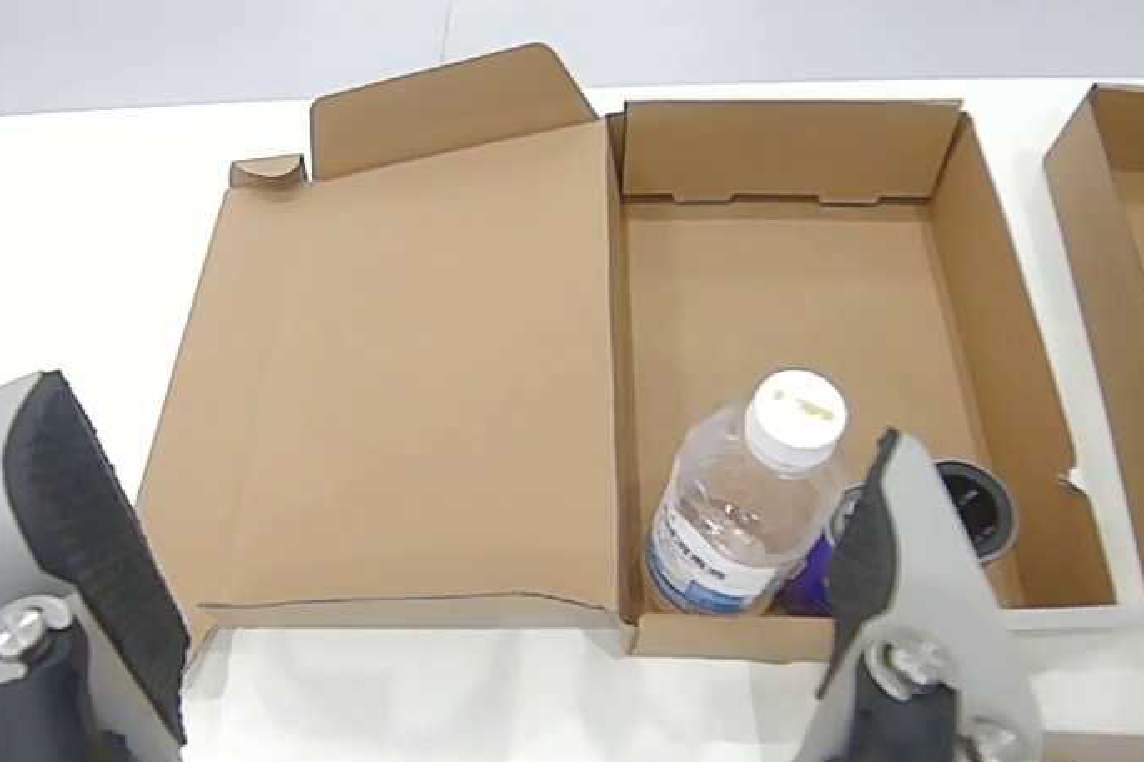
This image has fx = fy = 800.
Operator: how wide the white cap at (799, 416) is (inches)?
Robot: My estimate is 1.2 in.
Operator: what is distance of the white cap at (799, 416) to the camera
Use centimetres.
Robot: About 26.1 cm from the camera.
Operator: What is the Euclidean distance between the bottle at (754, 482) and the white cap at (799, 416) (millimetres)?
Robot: That's roughly 35 mm.
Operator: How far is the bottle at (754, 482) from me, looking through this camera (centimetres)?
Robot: Roughly 28.6 cm from the viewpoint.
